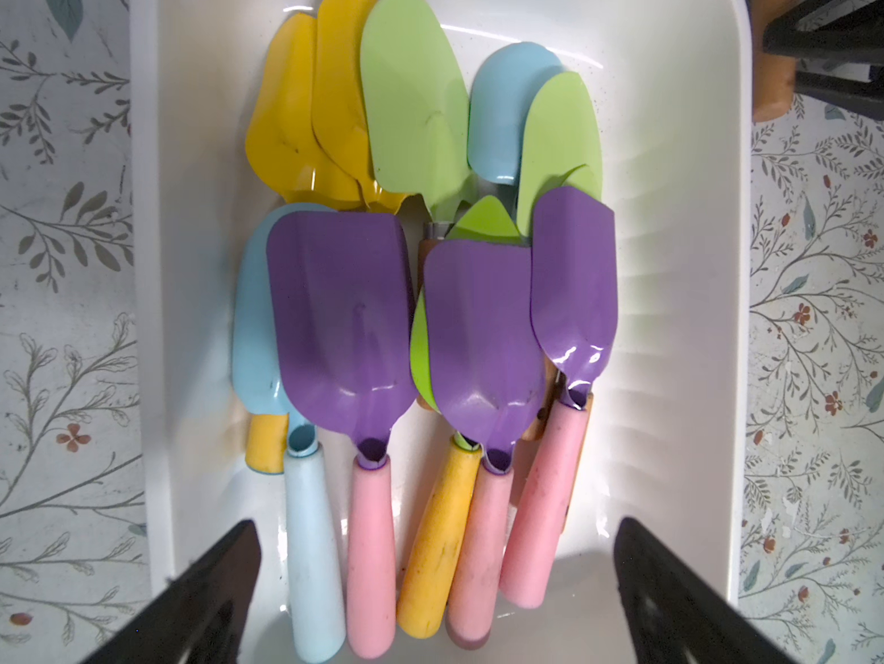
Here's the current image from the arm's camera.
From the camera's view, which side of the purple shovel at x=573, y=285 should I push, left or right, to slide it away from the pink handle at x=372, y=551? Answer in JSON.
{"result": "left"}
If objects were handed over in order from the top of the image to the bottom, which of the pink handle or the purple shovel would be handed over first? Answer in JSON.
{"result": "the purple shovel"}
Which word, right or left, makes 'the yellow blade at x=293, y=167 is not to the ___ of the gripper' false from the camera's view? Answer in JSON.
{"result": "left"}
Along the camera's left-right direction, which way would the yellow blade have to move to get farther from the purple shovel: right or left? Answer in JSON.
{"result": "left"}
